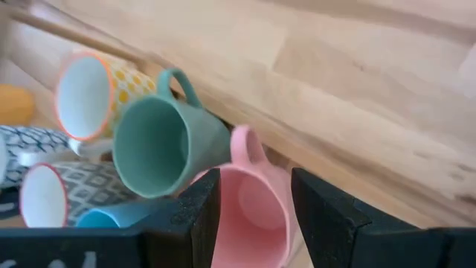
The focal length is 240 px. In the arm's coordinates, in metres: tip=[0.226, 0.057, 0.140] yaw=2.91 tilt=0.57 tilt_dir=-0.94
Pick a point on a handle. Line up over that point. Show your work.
Handle: pixel (169, 73)
Where the gripper would land: (310, 154)
Gap right in the image ≈ -0.117 m
Gap up in the image ≈ 0.076 m
Image right, in the arm's axes = (cos(yaw), sin(yaw)) = (cos(2.91), sin(2.91)) = (-0.973, 0.230)
Image up, in the arm's axes = (-sin(yaw), cos(yaw)) = (-0.230, -0.973)
Move = gap right × image right + gap up × image up = -0.117 × (-0.973, 0.230) + 0.076 × (-0.230, -0.973) = (0.096, -0.101) m
Target = tip + move = (0.226, 0.057) + (0.096, -0.101) = (0.322, -0.044) m
Distance to move = √(0.096² + (-0.101)²) = 0.139 m
Lined up before the move (within 0.02 m)? 0.139 ≥ 0.02, so no
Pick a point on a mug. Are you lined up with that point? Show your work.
Mug: pixel (68, 187)
Where the gripper would land: (310, 154)
Gap right in the image ≈ -0.227 m
Gap up in the image ≈ -0.036 m
Image right, in the arm's axes = (cos(yaw), sin(yaw)) = (cos(2.91), sin(2.91)) = (-0.973, 0.230)
Image up, in the arm's axes = (-sin(yaw), cos(yaw)) = (-0.230, -0.973)
Move = gap right × image right + gap up × image up = -0.227 × (-0.973, 0.230) + (-0.036) × (-0.230, -0.973) = (0.229, -0.017) m
Target = tip + move = (0.226, 0.057) + (0.229, -0.017) = (0.455, 0.040) m
Distance to move = √(0.229² + (-0.017)²) = 0.230 m
Lined up (within 0.02 m)? 0.230 ≥ 0.02, so no
